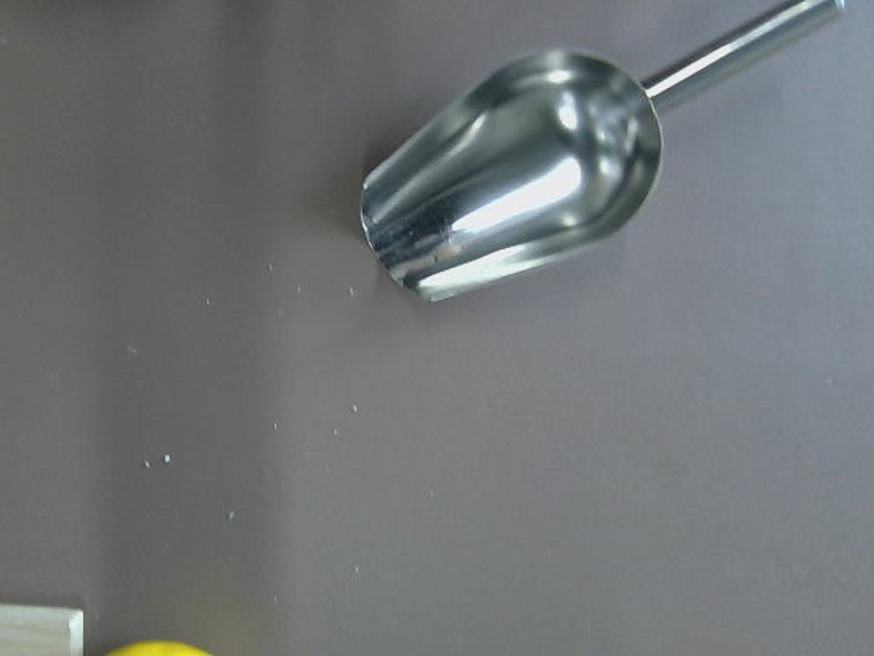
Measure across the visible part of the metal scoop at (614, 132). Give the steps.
Real size ~ 7.9 cm
Endpoints: (555, 50), (651, 184)
Size in the image = sqrt((651 - 555)**2 + (184 - 50)**2) = 165 px
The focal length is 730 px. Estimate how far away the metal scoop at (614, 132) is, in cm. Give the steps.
Distance = focal length * real size / size in the image = 730 * 7.9 / 165 = 35.0 cm
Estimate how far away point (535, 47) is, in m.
0.372
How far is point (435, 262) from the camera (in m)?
0.364
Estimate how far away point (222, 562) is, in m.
0.390
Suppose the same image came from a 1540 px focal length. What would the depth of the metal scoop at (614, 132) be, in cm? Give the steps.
Distance = focal length * real size / size in the image = 1540 * 7.9 / 165 = 73.7 cm
